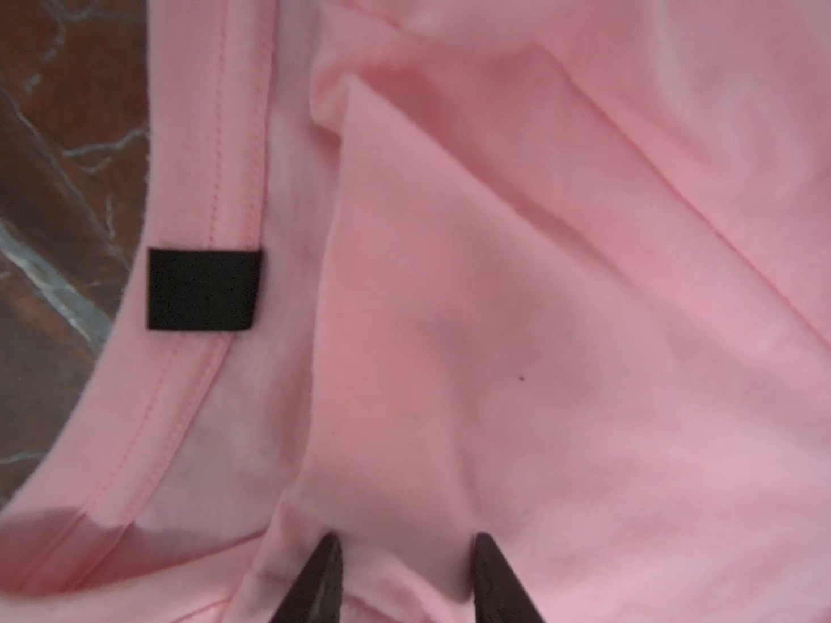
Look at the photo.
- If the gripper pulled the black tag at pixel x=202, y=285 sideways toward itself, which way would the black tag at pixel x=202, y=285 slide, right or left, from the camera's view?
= right
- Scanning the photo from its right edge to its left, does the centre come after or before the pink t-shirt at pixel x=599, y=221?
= after
